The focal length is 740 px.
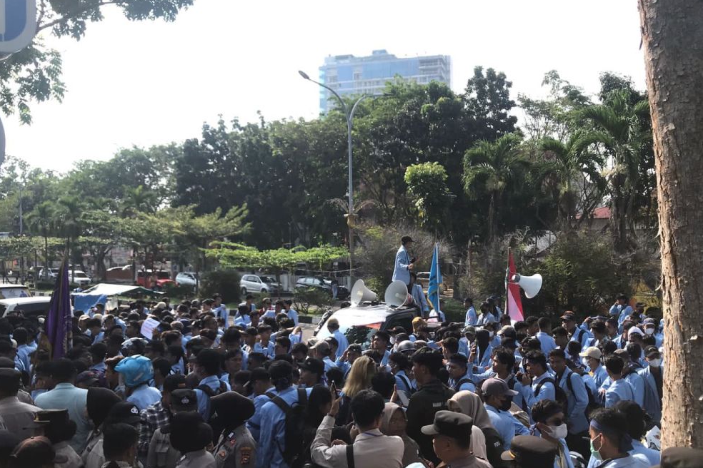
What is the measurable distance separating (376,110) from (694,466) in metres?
39.0

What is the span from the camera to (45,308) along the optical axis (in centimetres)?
1993

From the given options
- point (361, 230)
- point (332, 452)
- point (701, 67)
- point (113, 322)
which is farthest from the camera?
point (361, 230)

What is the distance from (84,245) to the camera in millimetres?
48490

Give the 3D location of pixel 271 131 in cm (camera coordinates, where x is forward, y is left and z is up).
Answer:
(4682, 508, 654)

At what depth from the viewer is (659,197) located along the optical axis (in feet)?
10.4

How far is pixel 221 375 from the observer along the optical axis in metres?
7.46

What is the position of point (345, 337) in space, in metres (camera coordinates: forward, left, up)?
(11.16, 0.09, -1.57)

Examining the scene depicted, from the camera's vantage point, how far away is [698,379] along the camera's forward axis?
9.84 feet

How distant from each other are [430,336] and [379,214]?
26.7 metres

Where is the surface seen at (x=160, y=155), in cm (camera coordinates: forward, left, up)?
(6411, 1667, 683)

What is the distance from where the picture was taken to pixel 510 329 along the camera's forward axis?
964 centimetres

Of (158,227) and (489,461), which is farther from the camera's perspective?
(158,227)

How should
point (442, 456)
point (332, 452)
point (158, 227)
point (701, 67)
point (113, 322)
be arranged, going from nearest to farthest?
point (701, 67) → point (442, 456) → point (332, 452) → point (113, 322) → point (158, 227)

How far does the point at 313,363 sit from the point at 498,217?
27168 millimetres

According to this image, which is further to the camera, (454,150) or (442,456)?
(454,150)

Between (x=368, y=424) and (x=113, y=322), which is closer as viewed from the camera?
(x=368, y=424)

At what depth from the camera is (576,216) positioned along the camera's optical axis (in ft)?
106

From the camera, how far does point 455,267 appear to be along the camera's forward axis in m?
29.2

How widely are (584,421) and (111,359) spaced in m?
4.65

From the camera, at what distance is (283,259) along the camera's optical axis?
106 ft

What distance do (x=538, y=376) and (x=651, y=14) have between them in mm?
4696

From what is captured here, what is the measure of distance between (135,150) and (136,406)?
6138 centimetres
